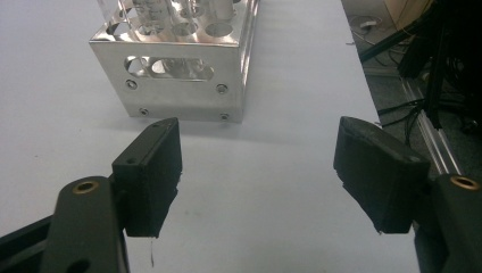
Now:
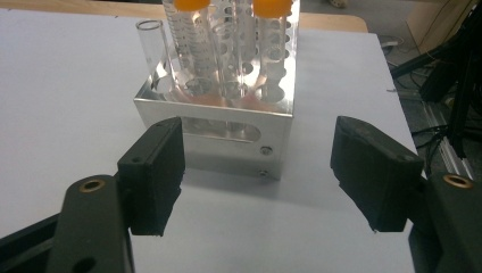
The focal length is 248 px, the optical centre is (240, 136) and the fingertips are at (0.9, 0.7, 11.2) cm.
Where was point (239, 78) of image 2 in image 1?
[190, 19]
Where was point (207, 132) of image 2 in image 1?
[165, 75]
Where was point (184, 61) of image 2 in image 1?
[140, 9]
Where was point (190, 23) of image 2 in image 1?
out of view
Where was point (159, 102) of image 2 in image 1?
[114, 43]
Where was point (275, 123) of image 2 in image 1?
[224, 55]
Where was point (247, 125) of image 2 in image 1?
[201, 65]
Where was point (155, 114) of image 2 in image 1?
[112, 56]
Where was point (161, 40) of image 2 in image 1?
out of view
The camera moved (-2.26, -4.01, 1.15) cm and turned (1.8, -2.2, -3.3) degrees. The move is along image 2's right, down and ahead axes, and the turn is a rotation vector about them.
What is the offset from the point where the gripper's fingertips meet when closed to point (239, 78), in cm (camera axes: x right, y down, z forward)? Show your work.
Match in image 1: (190, 19)
Lens distortion: small
Without the rotation = (190, 19) rotated by (-1.8, 2.2, 3.3) degrees = (207, 27)
Shift in y = 27 − 78 = -51 px
Pixels from centre = 27 − 136 = -109 px
Depth = (focal length × move down − pixels from centre × move ahead) / shift = (248 × (-4.01) − (-109) × 1.15) / (-51) = (-994.48 − (-125.35)) / (-51) = -869.13 / (-51) = 17.0 cm
Right of the camera = (x − centre x) × depth / focal length = (239 − 240) × 17.0 / 248 = -0.1 cm
Down from the camera = (y − centre y) × depth / focal length = (78 − 136) × 17.0 / 248 = -4.0 cm
From the fingertips = (right, down, depth) − fingertips = (-0.1, -4.0, 17.0) − (0.9, 0.7, 11.2) = (-1.0, -4.7, 5.8) cm
If I closed now, would that point be between the fingertips? no
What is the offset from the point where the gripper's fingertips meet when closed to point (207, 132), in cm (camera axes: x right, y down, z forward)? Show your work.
Match in image 1: (165, 75)
Lens distortion: small
Without the rotation = (165, 75) rotated by (-1.8, 2.2, 3.3) degrees = (179, 80)
Shift in y = 80 − 132 = -52 px
Pixels from centre = 80 − 136 = -56 px
Depth = (focal length × move down − pixels from centre × move ahead) / shift = (248 × (-4.01) − (-56) × 1.15) / (-52) = (-994.48 − (-64.4)) / (-52) = -930.08 / (-52) = 17.9 cm
Right of the camera = (x − centre x) × depth / focal length = (207 − 240) × 17.9 / 248 = -2.4 cm
Down from the camera = (y − centre y) × depth / focal length = (132 − 136) × 17.9 / 248 = -0.3 cm
From the fingertips = (right, down, depth) − fingertips = (-2.4, -0.3, 17.9) − (0.9, 0.7, 11.2) = (-3.3, -1.0, 6.7) cm
If I closed now, would that point be between the fingertips? no
